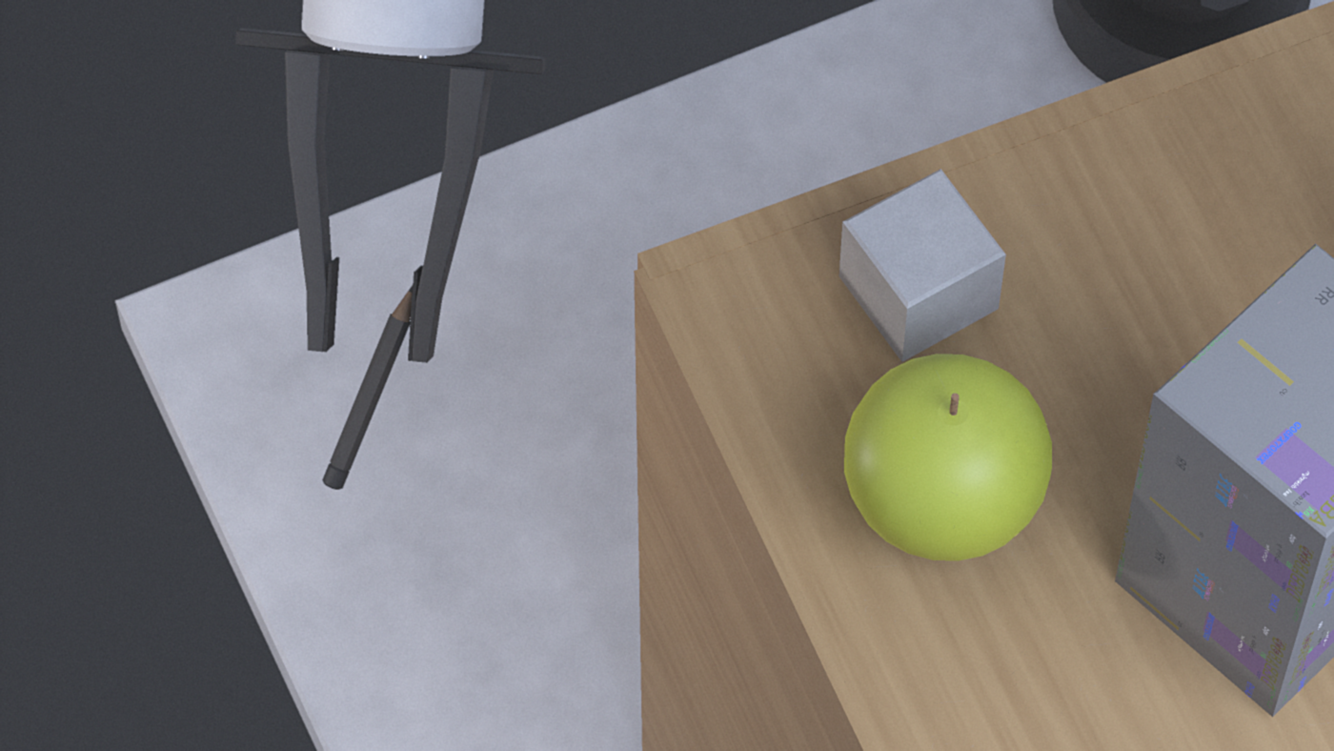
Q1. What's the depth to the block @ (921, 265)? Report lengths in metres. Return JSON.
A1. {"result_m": 1.38}

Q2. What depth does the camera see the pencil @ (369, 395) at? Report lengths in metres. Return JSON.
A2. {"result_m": 1.70}

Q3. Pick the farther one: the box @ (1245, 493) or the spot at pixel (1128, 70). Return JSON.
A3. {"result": "spot at pixel (1128, 70)"}

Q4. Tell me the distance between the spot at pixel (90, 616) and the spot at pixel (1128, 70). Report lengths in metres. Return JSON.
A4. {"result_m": 0.93}

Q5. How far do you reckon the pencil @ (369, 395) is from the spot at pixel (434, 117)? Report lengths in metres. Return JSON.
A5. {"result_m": 1.09}

